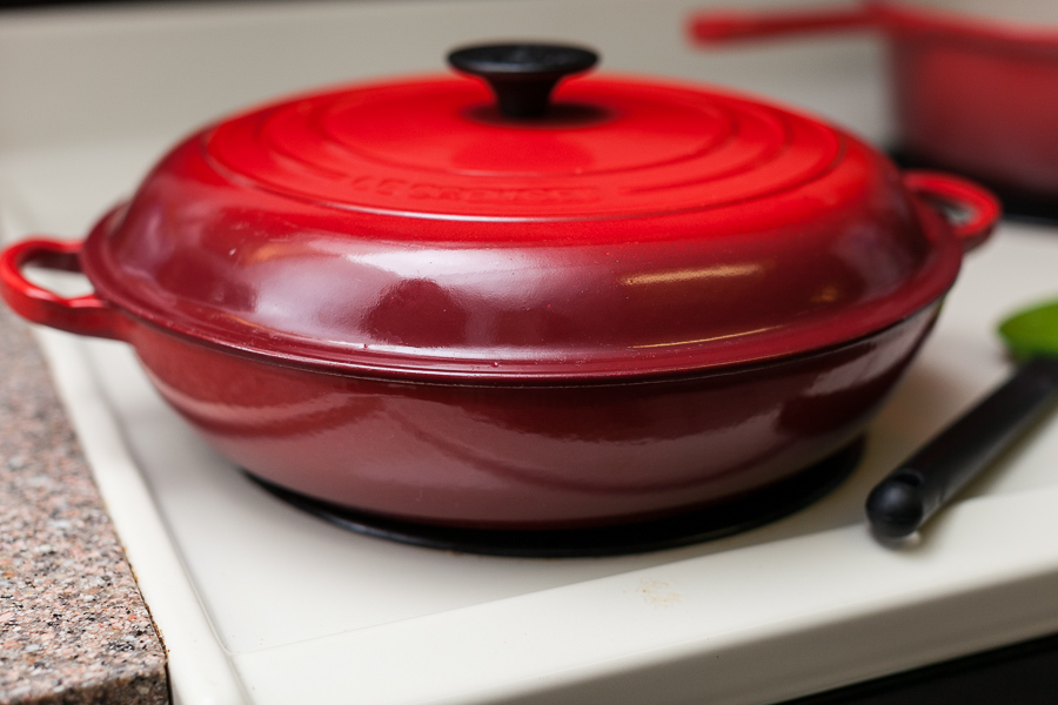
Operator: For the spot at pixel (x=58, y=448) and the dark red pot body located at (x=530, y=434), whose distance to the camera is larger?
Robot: the spot at pixel (x=58, y=448)
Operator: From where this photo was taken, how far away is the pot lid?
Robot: 51.4cm
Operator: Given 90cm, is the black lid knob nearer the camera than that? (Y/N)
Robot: Y
